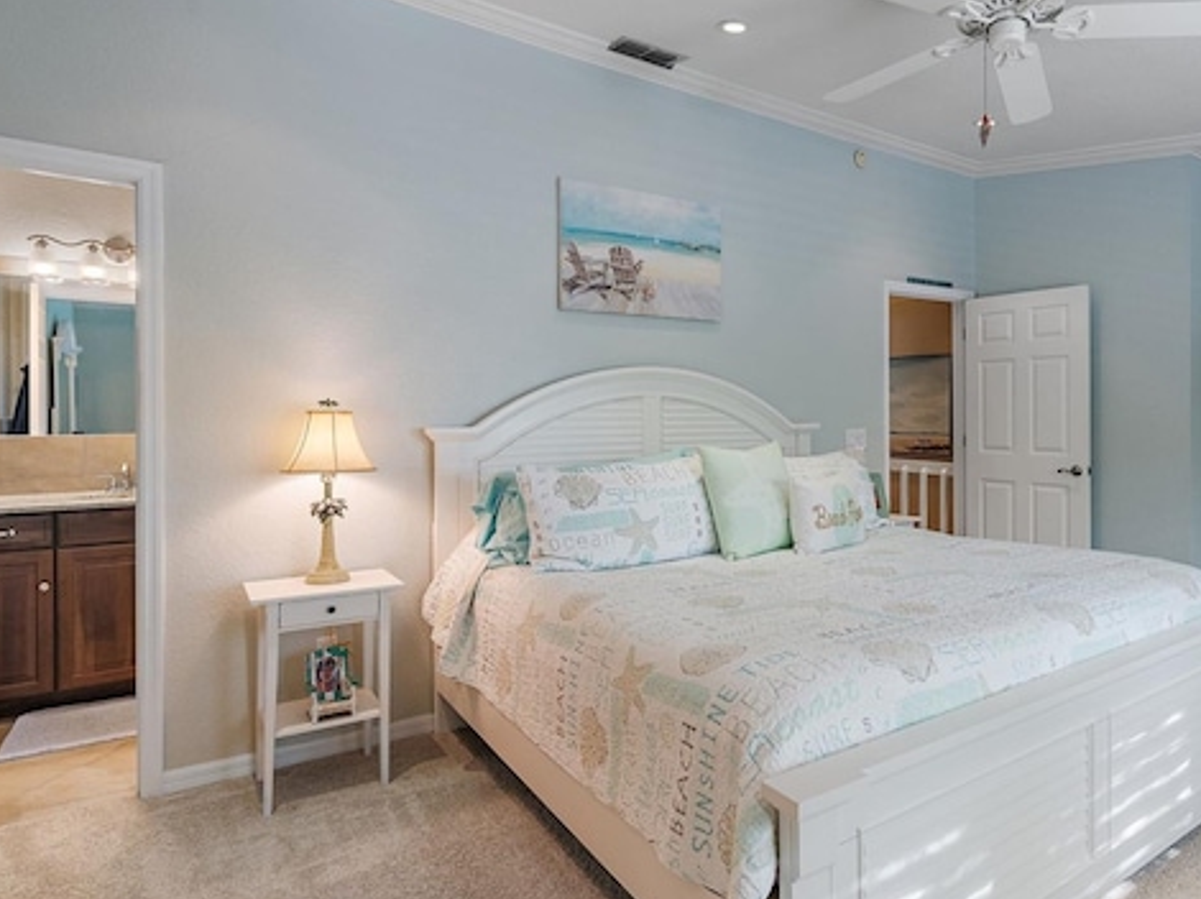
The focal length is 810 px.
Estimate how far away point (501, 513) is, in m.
2.885
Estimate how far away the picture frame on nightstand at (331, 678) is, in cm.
272.7
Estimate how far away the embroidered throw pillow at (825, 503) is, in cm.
306.6
